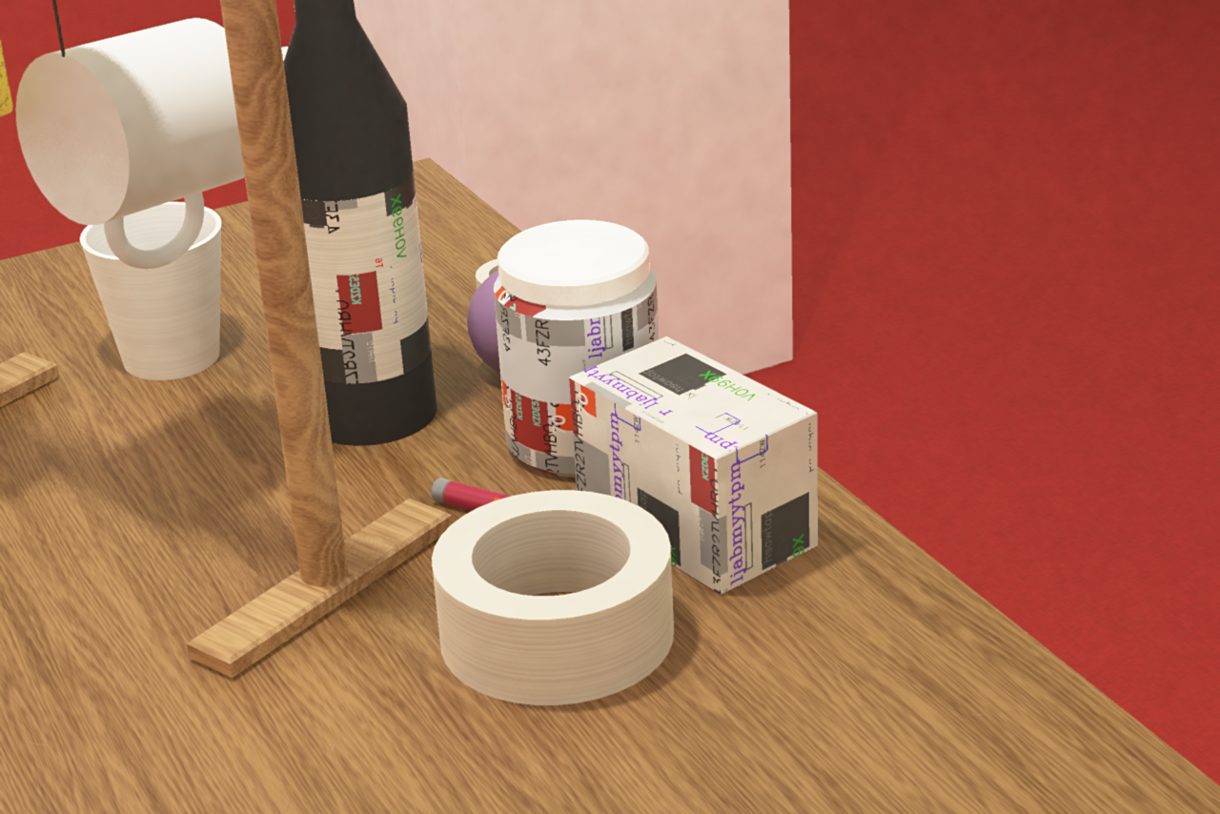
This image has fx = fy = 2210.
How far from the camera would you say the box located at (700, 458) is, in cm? Approx. 107.2 cm.
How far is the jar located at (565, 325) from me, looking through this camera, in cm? Approx. 115.5 cm.
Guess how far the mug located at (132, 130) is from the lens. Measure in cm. Approx. 106.0 cm.
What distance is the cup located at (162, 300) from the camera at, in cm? Approx. 129.8 cm.
